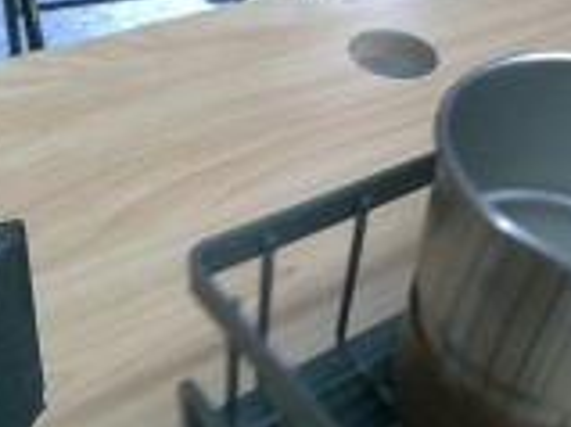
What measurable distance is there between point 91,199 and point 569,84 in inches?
8.12

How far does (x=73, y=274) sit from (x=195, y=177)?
0.072 meters

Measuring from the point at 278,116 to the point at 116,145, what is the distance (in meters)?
0.077

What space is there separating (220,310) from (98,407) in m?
0.115

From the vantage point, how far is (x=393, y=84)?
40.6 cm

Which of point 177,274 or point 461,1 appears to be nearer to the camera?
point 177,274

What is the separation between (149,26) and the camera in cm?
43.1

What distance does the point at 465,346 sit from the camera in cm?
16.2

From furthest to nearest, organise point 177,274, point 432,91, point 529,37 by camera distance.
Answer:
point 529,37
point 432,91
point 177,274

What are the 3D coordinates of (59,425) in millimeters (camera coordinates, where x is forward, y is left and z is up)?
(249, 71, -67)

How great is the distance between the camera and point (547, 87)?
18.6cm

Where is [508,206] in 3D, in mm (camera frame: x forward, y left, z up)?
(195, -57, 2)

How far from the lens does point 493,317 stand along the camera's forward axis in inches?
5.93

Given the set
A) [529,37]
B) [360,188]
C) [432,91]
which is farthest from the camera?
[529,37]

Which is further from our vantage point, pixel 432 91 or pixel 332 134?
pixel 432 91

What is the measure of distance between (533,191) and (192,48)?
0.261 m

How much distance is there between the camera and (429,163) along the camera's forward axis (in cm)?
19.5

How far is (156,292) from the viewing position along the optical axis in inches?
11.50

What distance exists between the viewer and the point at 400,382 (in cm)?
19.9

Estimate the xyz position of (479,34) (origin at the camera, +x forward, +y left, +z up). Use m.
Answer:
(0.453, -0.114, 0.105)

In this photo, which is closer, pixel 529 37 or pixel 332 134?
pixel 332 134

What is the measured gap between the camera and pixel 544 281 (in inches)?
5.38

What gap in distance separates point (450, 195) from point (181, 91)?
26.0 cm
